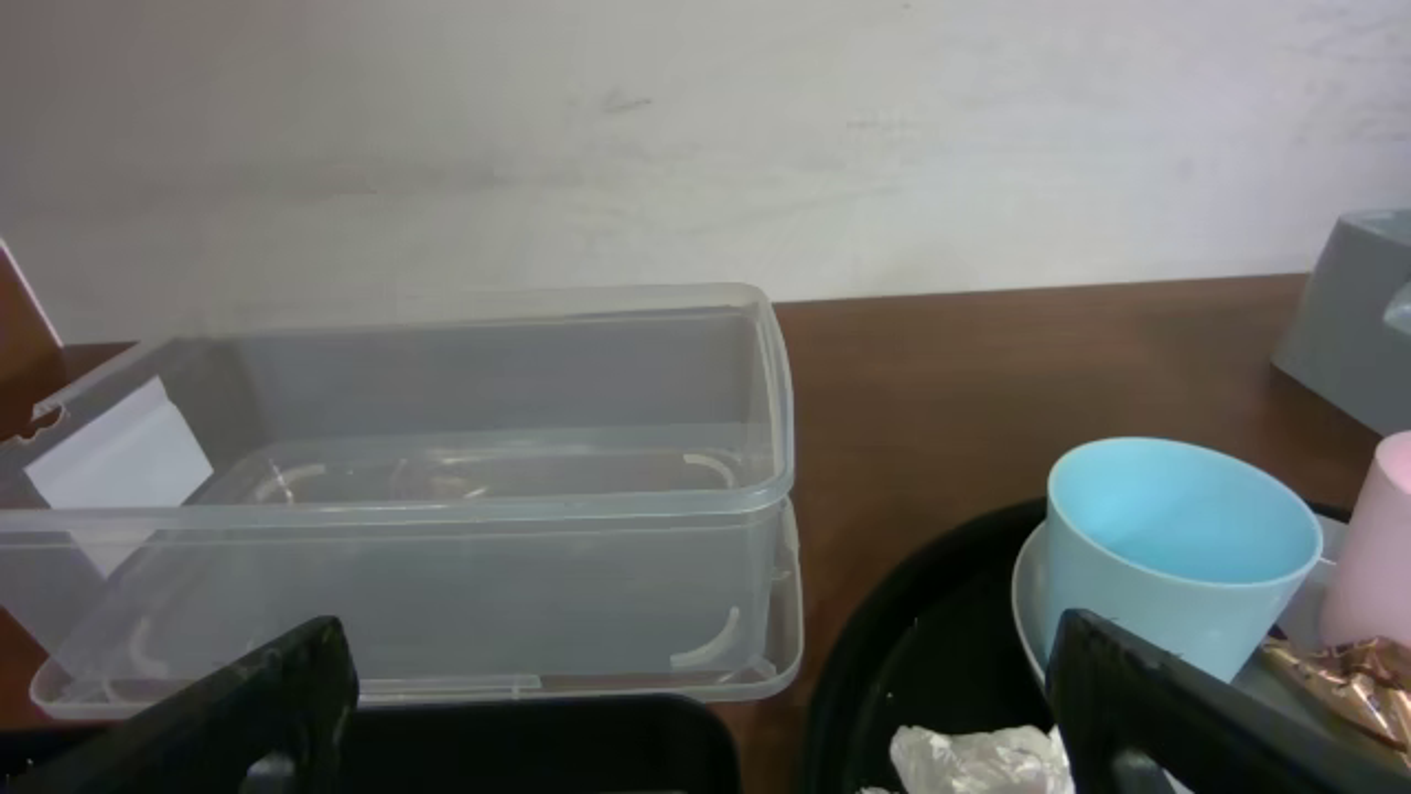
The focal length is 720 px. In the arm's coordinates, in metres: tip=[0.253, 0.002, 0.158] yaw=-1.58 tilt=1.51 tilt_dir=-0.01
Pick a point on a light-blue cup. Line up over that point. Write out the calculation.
Light-blue cup: pixel (1182, 539)
Spot straight below the gripper: below the image
Error right in the image ≈ 0.174 m
Error up in the image ≈ 0.138 m
Image right, in the arm's axes = (cos(yaw), sin(yaw)) = (cos(-1.58), sin(-1.58)) = (-0.009, -1.000)
Image up, in the arm's axes = (-sin(yaw), cos(yaw)) = (1.000, -0.009)
Move = error right · image right + error up · image up = 0.174 · (-0.009, -1.000) + 0.138 · (1.000, -0.009) = (0.136, -0.175) m
Target = tip + move = (0.253, 0.002) + (0.136, -0.175) = (0.389, -0.173) m
Distance to move = √(0.136² + (-0.175)²) = 0.222 m
Lined up before the move (within 0.02 m)? 0.222 ≥ 0.02, so no
